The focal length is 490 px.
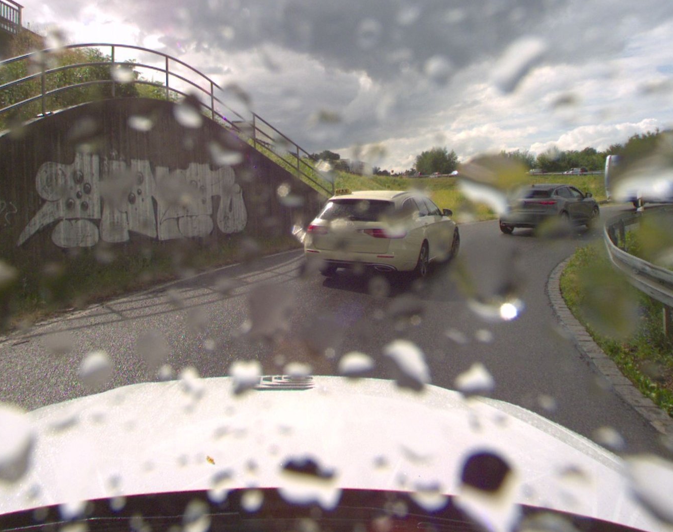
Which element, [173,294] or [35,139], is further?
[35,139]

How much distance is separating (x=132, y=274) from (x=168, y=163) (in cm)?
390

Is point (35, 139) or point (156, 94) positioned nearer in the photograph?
point (35, 139)

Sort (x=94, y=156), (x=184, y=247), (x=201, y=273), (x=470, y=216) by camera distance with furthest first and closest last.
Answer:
(x=470, y=216), (x=184, y=247), (x=94, y=156), (x=201, y=273)

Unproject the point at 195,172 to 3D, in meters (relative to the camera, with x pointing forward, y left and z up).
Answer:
(12.20, 3.72, 2.38)

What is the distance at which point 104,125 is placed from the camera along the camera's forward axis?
9.38 m

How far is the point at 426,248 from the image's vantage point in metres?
8.66

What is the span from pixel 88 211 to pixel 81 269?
5.35ft

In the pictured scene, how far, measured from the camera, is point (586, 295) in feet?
24.9

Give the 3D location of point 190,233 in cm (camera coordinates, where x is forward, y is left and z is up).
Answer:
(1209, 377, 79)

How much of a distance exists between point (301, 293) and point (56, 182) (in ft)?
16.2

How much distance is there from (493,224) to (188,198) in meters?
11.7

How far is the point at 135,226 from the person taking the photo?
1038cm

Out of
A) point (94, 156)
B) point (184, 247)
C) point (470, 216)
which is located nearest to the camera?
point (94, 156)

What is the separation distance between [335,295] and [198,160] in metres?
6.63

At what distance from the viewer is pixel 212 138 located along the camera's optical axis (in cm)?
1273

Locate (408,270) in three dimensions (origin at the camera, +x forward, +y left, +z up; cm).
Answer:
(801, -104, -3)

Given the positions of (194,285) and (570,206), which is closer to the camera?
(194,285)

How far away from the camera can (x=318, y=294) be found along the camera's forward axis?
7648 millimetres

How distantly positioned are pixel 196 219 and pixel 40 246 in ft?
15.2

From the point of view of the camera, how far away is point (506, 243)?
13.7 meters

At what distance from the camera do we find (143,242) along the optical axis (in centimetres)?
1058

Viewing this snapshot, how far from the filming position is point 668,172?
22656 mm
